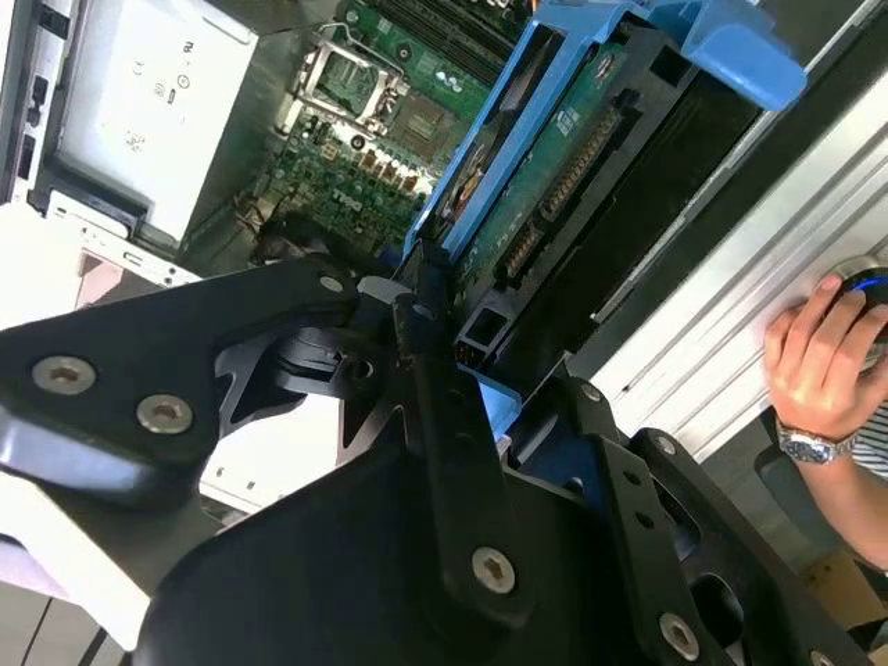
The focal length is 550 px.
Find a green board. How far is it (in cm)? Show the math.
Location: (552, 149)
Edge pixels: (460, 292), (619, 46)
Apparent span = √((619 - 460)² + (292 - 46)²) = 293 px
Real span ≈ 6.4 cm
Depth = focal length · real span / apparent span = 550 · 6.4 / 293 = 12.0 cm
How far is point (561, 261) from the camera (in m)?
0.121
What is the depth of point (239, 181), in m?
0.390
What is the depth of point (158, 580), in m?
0.061
